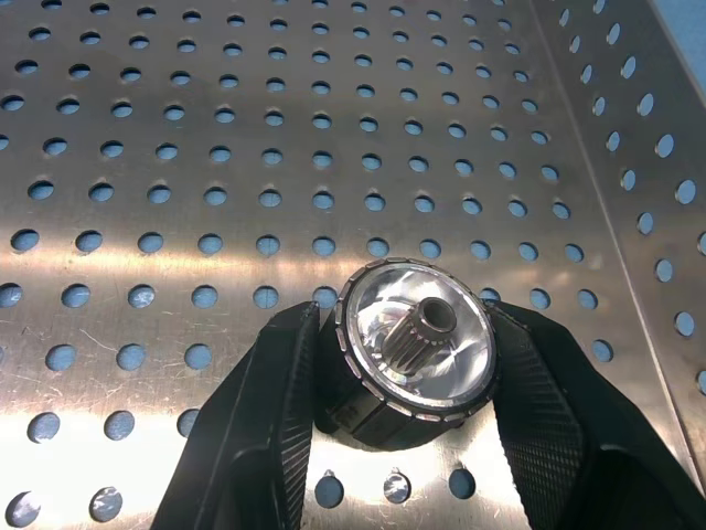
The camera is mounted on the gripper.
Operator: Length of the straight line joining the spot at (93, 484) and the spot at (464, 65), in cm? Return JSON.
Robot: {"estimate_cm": 18.4}
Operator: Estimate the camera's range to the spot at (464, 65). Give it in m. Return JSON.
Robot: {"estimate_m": 0.176}
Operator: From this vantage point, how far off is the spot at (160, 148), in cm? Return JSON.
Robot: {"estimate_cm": 13.8}
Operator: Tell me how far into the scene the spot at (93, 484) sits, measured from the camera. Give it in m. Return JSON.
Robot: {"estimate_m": 0.094}
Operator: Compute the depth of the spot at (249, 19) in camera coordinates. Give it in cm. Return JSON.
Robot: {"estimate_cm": 16.8}
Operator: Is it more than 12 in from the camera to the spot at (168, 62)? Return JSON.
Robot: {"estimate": false}
